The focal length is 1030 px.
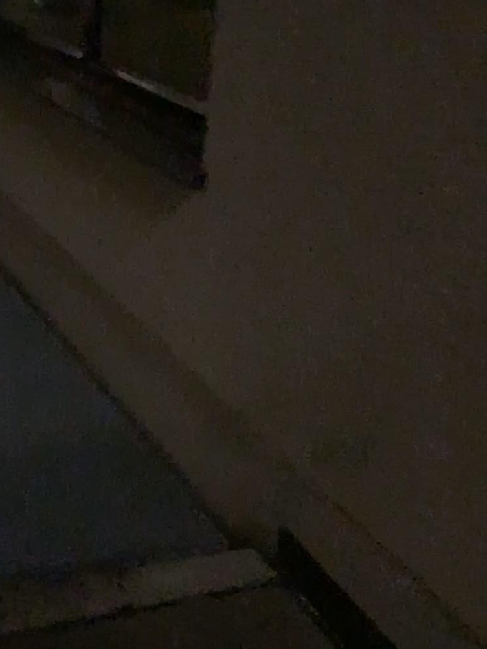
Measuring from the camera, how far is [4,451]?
280 centimetres

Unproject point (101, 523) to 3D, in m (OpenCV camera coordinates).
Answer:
(-0.35, 0.49, 2.51)

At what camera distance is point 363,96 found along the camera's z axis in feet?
6.46

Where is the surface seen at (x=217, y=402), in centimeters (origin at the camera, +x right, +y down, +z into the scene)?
(-7, 20, 265)

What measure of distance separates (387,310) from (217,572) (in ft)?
2.63

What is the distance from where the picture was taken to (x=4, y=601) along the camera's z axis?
2.17 m

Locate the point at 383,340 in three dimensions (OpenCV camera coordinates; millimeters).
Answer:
(265, 30, 1982)

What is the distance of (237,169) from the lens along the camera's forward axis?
96.9 inches

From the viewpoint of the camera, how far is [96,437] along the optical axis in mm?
2957

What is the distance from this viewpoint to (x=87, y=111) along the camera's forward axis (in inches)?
132

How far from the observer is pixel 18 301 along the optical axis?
3970mm

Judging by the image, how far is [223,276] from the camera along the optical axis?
256 cm

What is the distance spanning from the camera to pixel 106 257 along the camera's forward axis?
3.28 meters

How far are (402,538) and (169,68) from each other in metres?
2.46
